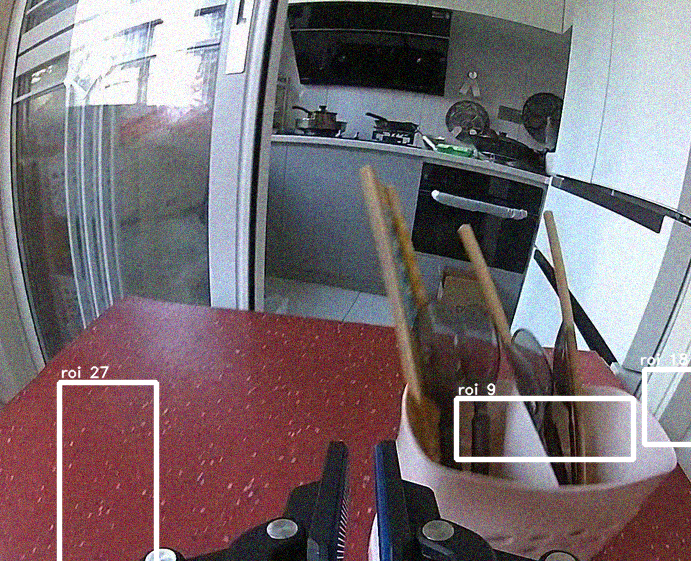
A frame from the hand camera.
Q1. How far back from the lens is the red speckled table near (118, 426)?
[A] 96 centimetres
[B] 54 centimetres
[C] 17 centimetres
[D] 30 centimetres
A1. [D]

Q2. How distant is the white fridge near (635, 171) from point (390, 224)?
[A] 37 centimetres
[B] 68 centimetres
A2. [B]

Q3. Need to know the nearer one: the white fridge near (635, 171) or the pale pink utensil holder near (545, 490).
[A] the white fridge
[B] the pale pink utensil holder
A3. [B]

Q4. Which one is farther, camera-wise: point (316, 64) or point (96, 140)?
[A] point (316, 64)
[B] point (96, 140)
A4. [A]

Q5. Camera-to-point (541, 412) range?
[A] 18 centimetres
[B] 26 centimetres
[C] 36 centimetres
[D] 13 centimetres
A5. [A]

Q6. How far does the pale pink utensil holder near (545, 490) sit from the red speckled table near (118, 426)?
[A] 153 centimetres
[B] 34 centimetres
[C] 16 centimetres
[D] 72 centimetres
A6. [B]

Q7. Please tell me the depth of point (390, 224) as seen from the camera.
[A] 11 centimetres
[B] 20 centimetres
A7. [B]

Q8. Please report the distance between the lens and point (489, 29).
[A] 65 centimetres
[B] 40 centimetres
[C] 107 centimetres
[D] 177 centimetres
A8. [D]

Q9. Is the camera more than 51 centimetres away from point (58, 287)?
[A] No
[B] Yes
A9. [B]

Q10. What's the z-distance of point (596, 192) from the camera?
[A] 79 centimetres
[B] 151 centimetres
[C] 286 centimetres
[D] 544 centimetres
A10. [A]

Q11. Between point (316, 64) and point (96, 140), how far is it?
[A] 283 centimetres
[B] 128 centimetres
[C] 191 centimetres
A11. [C]

